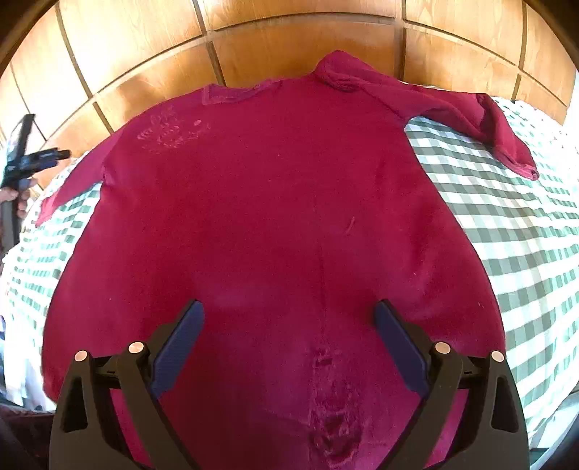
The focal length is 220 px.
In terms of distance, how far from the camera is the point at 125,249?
16.1 centimetres

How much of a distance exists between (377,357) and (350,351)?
0.02m

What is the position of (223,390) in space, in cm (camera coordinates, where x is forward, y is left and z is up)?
(9.5, 3.5, -7.9)

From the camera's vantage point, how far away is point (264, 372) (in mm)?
99

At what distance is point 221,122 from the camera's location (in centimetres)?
23.2

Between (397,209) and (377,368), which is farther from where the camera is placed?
(397,209)

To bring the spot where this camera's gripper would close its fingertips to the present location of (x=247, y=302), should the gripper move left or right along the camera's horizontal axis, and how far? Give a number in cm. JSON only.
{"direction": "left", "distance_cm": 2.5}

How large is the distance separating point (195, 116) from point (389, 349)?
1.060 ft

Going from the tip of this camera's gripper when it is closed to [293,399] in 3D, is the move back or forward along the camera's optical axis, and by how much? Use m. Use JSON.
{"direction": "back", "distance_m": 0.038}

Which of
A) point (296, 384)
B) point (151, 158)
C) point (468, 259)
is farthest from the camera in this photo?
point (151, 158)

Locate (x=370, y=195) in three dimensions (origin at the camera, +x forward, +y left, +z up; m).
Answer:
(0.155, -0.060, 0.034)

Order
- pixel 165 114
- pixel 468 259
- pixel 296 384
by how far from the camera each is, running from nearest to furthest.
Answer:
pixel 296 384
pixel 468 259
pixel 165 114

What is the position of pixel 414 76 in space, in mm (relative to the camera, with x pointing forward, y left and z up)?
(323, -267, 353)

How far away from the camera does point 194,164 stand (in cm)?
19.9

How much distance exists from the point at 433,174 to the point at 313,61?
13.22 inches

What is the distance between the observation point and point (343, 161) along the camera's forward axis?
0.18 meters

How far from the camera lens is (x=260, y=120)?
0.733 ft

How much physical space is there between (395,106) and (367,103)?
1.37 inches

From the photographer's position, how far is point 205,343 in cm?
11.0

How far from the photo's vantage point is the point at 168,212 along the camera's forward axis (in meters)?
0.17

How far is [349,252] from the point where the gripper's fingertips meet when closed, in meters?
0.05

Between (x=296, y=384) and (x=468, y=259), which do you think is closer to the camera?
(x=296, y=384)

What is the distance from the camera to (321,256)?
5.24 inches

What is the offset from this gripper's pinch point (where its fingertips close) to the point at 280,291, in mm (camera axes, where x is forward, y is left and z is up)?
(-5, 6, 8)

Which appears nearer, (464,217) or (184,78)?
(464,217)

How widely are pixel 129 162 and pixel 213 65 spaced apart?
282 millimetres

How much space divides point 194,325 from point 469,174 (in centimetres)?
28.1
